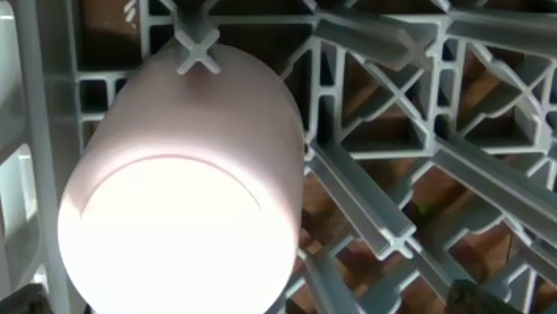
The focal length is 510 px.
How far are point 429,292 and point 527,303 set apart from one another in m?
0.045

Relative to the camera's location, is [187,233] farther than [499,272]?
No

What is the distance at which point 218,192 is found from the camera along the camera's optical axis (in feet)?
0.361

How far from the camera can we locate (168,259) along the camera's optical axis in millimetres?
114

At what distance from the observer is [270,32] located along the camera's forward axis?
0.196 m

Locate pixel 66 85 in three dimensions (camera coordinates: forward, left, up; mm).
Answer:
(174, 75, 25)

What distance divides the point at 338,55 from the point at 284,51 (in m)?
0.021

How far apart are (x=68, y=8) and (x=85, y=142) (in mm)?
51

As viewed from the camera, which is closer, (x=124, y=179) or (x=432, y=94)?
(x=124, y=179)

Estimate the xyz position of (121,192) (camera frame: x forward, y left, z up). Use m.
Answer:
(0.110, 0.035, -0.008)

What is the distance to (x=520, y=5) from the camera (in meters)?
0.213

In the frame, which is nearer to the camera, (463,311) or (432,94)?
(463,311)

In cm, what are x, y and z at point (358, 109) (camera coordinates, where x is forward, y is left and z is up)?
(21.1, -3.2, 2.0)

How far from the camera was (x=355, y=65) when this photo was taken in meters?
0.206

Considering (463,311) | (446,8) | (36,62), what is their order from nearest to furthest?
1. (463,311)
2. (36,62)
3. (446,8)

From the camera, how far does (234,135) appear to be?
114mm

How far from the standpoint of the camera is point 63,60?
171 millimetres

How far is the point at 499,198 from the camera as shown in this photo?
17.5 cm

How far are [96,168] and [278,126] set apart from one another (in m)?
0.047

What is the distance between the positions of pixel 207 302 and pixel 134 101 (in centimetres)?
5.3

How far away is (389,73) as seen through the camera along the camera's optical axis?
20.4 centimetres

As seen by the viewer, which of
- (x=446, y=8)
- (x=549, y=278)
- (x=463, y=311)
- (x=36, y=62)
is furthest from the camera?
(x=549, y=278)
